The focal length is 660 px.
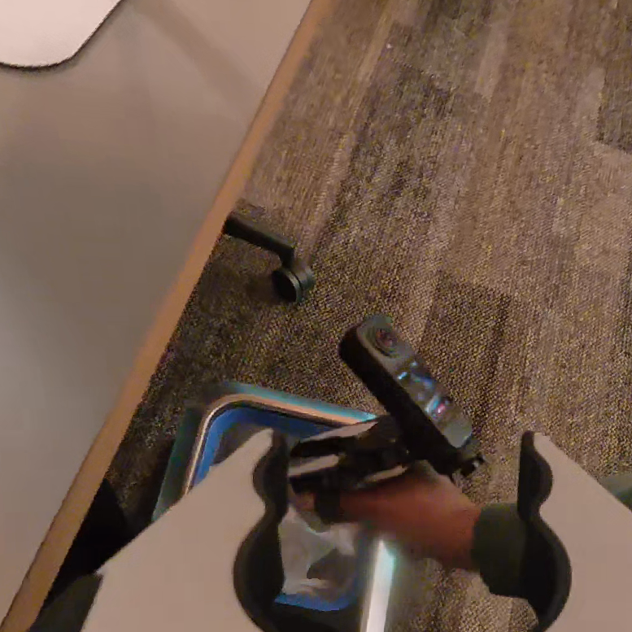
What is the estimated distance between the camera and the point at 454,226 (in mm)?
1353

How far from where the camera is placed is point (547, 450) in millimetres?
115

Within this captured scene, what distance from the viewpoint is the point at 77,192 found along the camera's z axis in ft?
1.20

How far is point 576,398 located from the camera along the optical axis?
114.9 centimetres

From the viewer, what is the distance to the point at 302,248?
1274 millimetres

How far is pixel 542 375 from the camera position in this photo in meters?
1.17

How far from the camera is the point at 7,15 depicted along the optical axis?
423 mm

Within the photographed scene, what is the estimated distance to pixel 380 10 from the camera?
1697 millimetres
